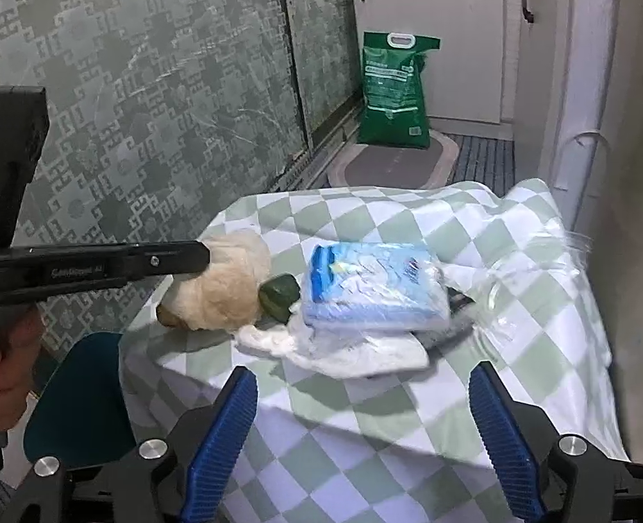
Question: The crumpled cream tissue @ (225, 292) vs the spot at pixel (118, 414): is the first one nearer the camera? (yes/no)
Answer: yes

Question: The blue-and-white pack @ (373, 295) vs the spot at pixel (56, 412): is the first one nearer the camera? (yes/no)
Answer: yes

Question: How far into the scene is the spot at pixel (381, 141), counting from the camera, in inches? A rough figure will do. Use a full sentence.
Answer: The estimated depth of the spot at pixel (381, 141) from the camera is 54 in.

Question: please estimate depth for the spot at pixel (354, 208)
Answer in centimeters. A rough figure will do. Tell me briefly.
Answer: The depth of the spot at pixel (354, 208) is 31 cm.

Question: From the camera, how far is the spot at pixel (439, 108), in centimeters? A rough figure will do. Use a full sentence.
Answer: Measured from the camera, the spot at pixel (439, 108) is 136 cm away.

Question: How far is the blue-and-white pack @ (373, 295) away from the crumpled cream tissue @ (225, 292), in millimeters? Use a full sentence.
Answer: The actual distance between the blue-and-white pack @ (373, 295) and the crumpled cream tissue @ (225, 292) is close to 94 mm.

